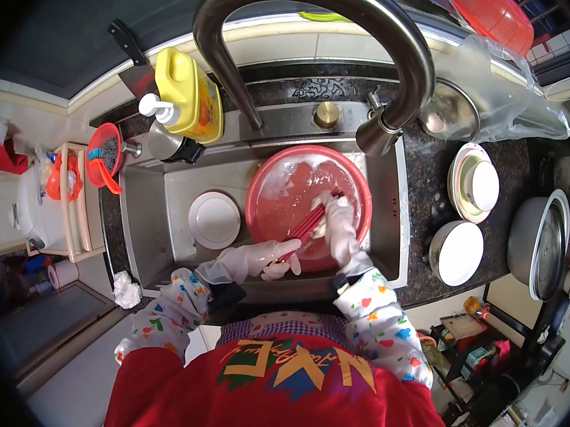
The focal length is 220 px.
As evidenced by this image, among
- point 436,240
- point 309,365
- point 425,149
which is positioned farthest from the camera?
point 425,149

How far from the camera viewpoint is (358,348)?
32.1 cm

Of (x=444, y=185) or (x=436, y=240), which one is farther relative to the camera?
(x=444, y=185)

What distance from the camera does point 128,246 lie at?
0.51 meters

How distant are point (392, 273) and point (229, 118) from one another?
1.784 feet

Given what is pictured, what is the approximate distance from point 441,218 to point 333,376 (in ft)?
1.43

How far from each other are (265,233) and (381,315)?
371mm

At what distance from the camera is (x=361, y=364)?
209mm

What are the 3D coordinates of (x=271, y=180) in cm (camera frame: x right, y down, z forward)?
(-3.7, -8.7, 58.0)

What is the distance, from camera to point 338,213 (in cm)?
43.4

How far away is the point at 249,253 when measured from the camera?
1.366 feet

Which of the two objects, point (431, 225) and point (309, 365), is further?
point (431, 225)

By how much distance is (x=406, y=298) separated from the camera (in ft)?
1.52

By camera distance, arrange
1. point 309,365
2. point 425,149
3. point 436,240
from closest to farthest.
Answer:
point 309,365 → point 436,240 → point 425,149

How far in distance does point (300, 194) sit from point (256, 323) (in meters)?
0.34

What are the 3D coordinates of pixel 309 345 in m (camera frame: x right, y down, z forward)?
(0.032, 0.187, 0.266)

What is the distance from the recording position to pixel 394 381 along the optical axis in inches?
7.58

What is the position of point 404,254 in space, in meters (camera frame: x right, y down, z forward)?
(0.282, 0.099, 0.458)

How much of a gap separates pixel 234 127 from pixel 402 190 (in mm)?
406

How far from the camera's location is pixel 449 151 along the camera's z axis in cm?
42.3

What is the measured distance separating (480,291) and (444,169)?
4.883ft

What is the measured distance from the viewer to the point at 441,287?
0.46 metres
